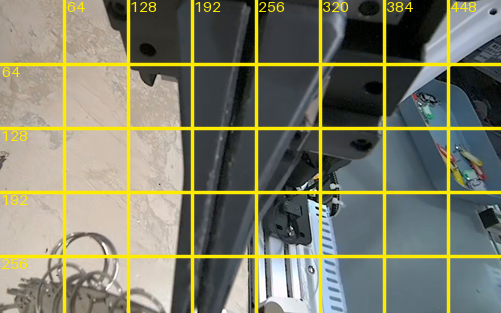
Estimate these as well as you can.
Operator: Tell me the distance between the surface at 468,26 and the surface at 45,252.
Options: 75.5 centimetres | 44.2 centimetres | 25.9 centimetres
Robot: 44.2 centimetres
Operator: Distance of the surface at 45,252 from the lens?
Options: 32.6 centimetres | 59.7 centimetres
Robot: 32.6 centimetres
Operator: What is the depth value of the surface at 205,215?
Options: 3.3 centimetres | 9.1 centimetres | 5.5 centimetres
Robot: 9.1 centimetres
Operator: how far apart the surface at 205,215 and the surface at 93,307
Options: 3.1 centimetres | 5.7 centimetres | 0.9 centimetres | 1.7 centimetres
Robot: 5.7 centimetres
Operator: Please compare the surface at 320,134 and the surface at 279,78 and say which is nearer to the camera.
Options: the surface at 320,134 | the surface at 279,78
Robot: the surface at 279,78
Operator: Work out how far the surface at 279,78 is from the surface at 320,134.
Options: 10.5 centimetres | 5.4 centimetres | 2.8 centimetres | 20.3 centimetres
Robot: 5.4 centimetres
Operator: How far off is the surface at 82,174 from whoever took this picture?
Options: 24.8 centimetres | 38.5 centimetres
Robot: 38.5 centimetres
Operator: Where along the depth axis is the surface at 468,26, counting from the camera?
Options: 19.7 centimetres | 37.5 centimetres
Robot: 37.5 centimetres
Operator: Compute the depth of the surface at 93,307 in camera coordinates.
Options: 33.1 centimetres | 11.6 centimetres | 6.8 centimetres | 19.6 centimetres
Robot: 11.6 centimetres
